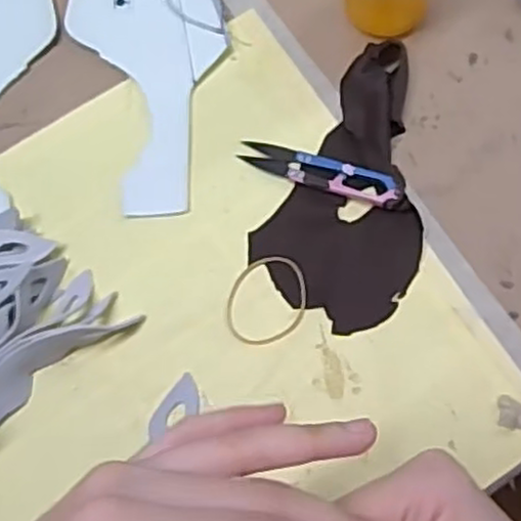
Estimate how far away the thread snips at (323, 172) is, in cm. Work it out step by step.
Opposite edges: (241, 148), (403, 199)
Actual size ≈ 10.0 cm
Size in the image = √((403 − 241)² + (199 − 148)²) = 170 px
Focal length ≈ 740 px
Depth = focal length × actual size / size in the image = 740 × 10.0 / 170 = 43.5 cm
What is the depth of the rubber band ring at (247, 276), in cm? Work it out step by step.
Opposite edges: (268, 255), (267, 347)
Actual size ≈ 5.2 cm
Size in the image = √((268 − 267)² + (347 − 255)²) = 92 px
Depth = focal length × actual size / size in the image = 740 × 5.2 / 92 = 41.8 cm
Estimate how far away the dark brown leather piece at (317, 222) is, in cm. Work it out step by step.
Opposite edges: (366, 46), (376, 328)
Actual size ≈ 16.5 cm
Size in the image = √((376 − 366)² + (328 − 46)²) = 282 px
Depth = focal length × actual size / size in the image = 740 × 16.5 / 282 = 43.3 cm
